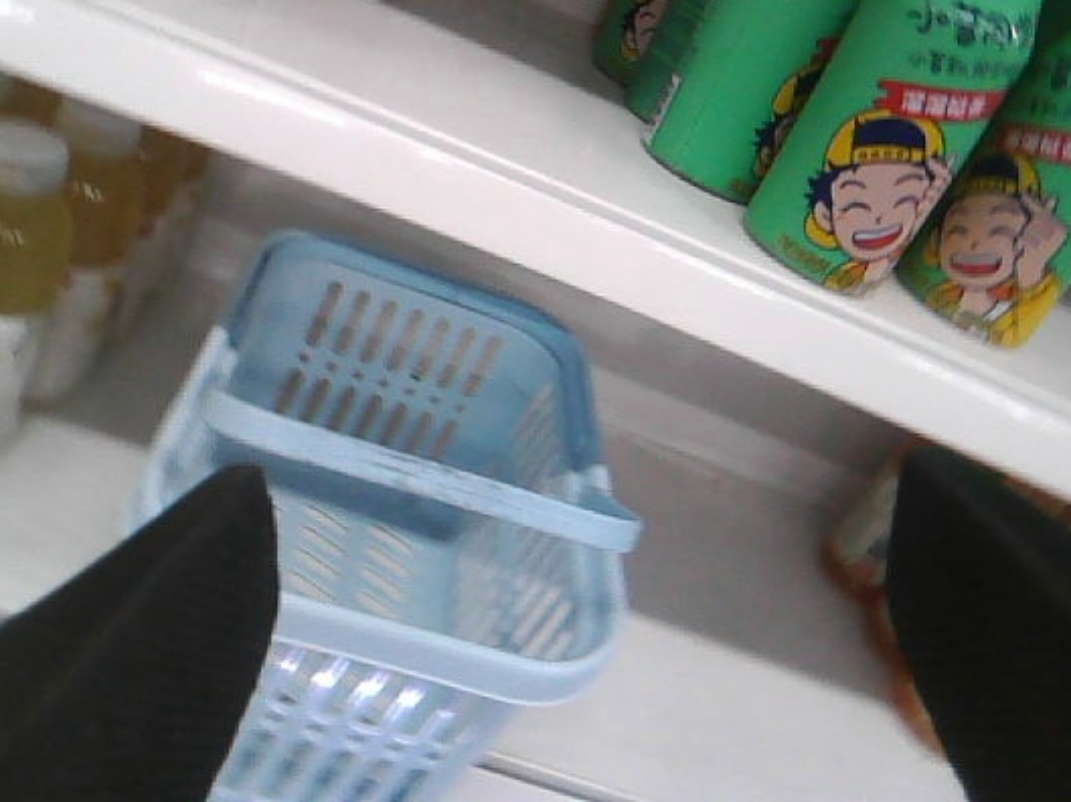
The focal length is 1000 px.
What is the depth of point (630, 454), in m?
0.813
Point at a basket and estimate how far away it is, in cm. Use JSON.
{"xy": [412, 408], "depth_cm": 61.6}
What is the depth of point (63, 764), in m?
0.073
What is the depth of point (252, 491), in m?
0.110
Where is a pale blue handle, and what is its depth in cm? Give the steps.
Location: (600, 523)
Edge pixels: (205, 401), (640, 528)
Apparent size = sqrt((640 - 205)^2 + (528 - 401)^2) = 453 px
Actual size ≈ 16.7 cm
Depth = focal length * actual size / apparent size = 1000 * 16.7 / 453 = 36.9 cm
